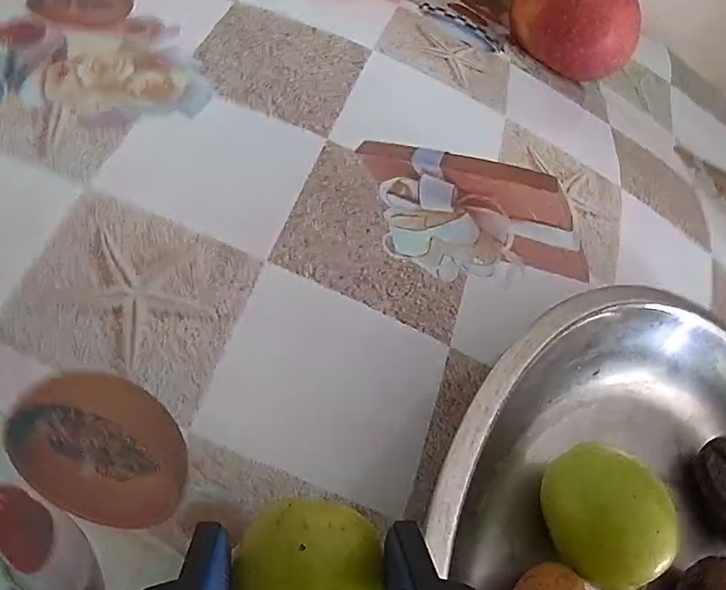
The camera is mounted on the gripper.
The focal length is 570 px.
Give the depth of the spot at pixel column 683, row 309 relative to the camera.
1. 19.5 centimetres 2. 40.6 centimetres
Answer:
1. 19.5 centimetres
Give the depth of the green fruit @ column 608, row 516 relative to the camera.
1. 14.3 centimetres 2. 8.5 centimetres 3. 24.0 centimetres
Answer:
1. 14.3 centimetres
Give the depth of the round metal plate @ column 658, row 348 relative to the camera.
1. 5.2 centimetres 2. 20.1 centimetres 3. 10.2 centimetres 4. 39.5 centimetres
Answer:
2. 20.1 centimetres
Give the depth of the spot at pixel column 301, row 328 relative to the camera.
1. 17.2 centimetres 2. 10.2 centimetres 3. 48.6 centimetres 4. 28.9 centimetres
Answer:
1. 17.2 centimetres
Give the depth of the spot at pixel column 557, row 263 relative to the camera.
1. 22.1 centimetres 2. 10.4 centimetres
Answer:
1. 22.1 centimetres
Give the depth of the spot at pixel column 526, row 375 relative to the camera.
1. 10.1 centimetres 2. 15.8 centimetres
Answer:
2. 15.8 centimetres
